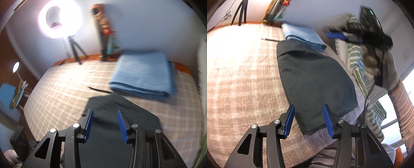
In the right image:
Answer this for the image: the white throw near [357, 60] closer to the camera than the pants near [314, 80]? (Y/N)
N.
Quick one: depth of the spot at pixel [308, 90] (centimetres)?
About 17.7 centimetres.
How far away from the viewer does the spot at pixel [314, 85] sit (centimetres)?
About 19.1 centimetres.
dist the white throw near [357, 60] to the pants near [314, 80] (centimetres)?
About 46.4 centimetres.
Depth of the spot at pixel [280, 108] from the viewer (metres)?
About 0.132 metres.
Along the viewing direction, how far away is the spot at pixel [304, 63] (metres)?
About 0.215 metres.
